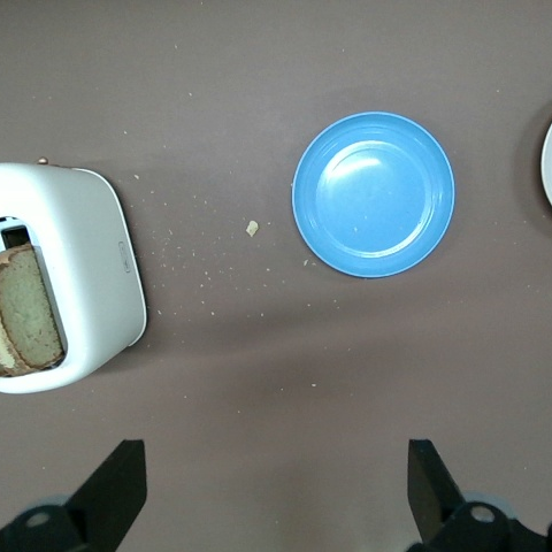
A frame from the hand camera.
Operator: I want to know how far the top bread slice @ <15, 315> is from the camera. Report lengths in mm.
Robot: About 372 millimetres.
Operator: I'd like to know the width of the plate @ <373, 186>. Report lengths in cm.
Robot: About 19.8 centimetres across.
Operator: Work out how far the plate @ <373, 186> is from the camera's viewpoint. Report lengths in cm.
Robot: Approximately 55.3 centimetres.
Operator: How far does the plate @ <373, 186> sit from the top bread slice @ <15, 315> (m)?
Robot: ~0.402 metres
